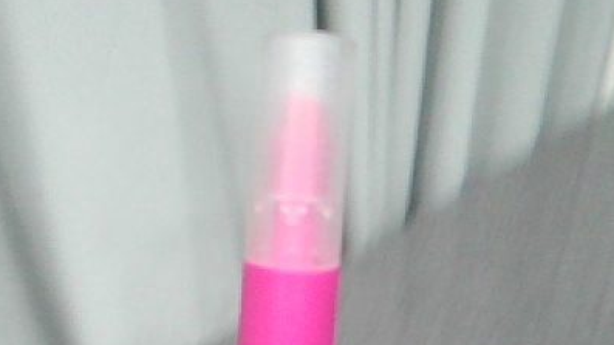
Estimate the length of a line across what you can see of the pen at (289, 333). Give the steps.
Physical span ≈ 1.3 cm
Edge pixels: (238, 330), (332, 337)
Span in the image = √((332 − 238)² + (337 − 330)²) = 94 px
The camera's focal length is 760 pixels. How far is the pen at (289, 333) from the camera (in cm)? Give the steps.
Distance from the camera = focal length × physical span / span in the image = 760 × 1.3 / 94 = 10.5 cm
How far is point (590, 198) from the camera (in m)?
0.67
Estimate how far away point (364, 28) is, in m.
0.53
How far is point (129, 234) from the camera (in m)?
0.45
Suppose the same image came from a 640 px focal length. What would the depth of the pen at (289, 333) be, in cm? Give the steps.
Distance from the camera = focal length × physical span / span in the image = 640 × 1.3 / 94 = 8.9 cm
